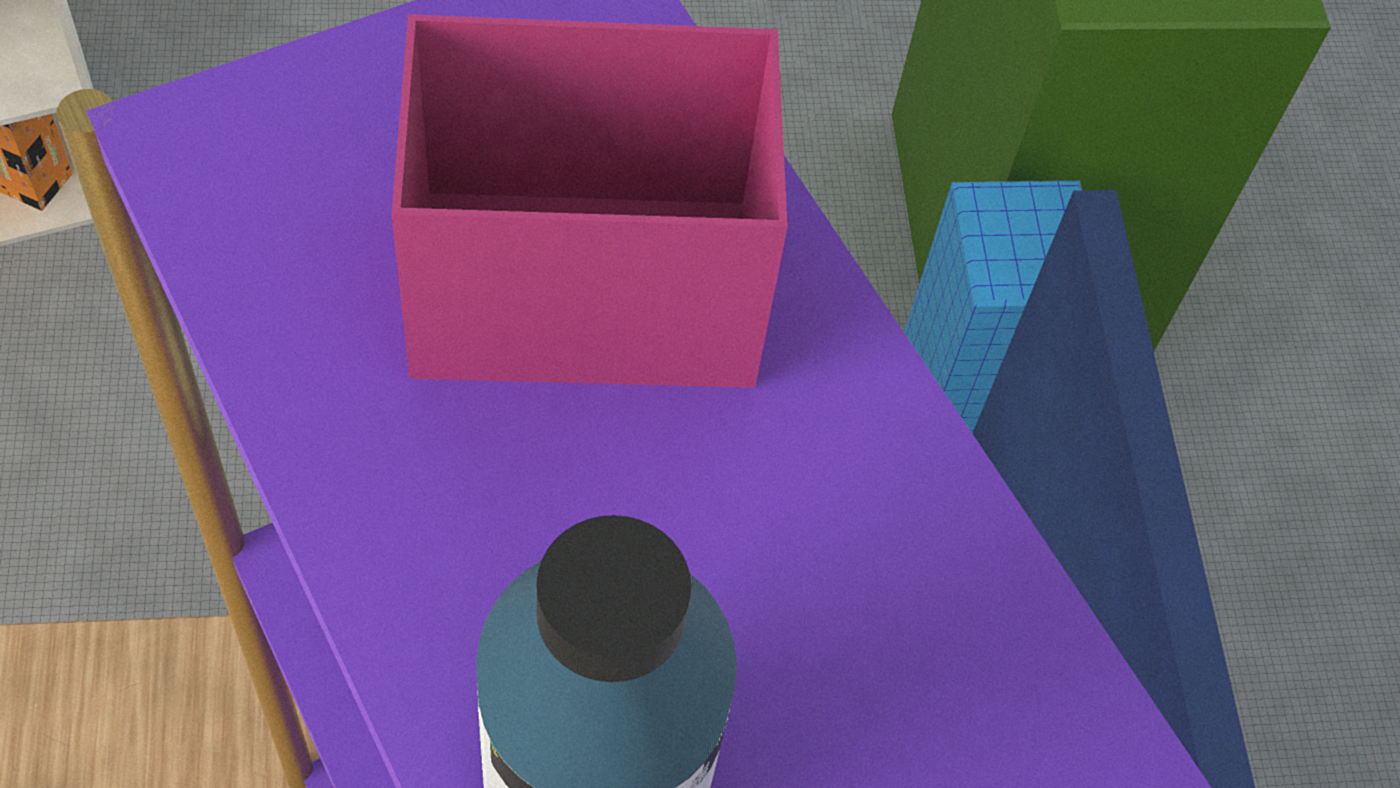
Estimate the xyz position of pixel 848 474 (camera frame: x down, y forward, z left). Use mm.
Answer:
(23, 525, -42)

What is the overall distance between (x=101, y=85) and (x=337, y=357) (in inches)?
72.82

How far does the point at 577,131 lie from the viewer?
0.534 meters

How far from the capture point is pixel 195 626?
1141 millimetres

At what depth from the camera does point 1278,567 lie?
203.1 cm

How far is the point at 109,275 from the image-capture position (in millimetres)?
2104

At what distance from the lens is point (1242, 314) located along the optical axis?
2197mm

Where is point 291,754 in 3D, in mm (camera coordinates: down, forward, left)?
(201, 1041, 228)

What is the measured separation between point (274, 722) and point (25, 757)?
0.196 meters

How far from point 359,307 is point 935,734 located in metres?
0.203

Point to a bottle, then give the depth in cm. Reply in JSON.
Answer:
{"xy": [605, 666], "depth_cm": 35.8}

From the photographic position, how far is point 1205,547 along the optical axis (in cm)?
203.6

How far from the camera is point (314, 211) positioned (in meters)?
0.556

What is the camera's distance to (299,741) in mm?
1034

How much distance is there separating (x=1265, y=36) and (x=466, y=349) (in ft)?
4.223

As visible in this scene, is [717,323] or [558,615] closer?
[558,615]

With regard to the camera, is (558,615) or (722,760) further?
(722,760)

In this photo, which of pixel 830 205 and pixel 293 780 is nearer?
pixel 293 780
